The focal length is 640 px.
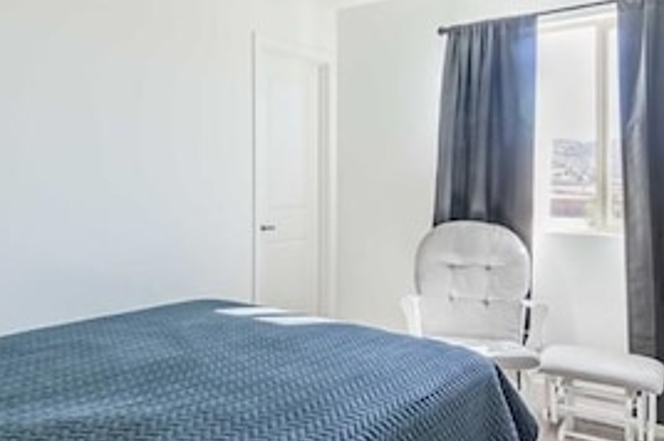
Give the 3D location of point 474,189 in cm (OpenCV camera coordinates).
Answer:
(87, -21, 396)

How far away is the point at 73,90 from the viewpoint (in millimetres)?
2892

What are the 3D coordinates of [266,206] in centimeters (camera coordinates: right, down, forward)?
(-44, -11, 421)

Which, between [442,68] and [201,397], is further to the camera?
[442,68]

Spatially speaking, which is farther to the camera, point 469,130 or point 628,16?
point 469,130

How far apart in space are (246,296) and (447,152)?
1550 millimetres

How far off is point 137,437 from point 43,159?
5.55 feet

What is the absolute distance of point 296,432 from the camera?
5.32 feet

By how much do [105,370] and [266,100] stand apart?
8.22 ft

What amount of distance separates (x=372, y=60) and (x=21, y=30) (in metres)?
2.50

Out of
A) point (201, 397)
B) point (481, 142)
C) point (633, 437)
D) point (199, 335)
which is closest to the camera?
point (201, 397)

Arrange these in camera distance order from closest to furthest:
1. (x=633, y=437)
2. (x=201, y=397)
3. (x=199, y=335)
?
(x=201, y=397)
(x=199, y=335)
(x=633, y=437)

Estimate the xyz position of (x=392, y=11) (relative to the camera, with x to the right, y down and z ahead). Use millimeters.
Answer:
(420, -1490, 4386)

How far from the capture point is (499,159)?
3.87 m

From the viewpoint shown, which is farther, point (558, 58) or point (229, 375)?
point (558, 58)

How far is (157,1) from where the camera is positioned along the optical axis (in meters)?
3.28

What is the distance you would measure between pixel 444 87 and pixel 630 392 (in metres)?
2.02

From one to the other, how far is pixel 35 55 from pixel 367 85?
2.42m

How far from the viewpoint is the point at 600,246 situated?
367cm

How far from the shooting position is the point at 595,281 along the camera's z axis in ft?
12.1

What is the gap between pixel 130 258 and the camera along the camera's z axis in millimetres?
3217

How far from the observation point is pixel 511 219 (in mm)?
3831

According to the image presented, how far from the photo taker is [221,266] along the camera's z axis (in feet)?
12.4
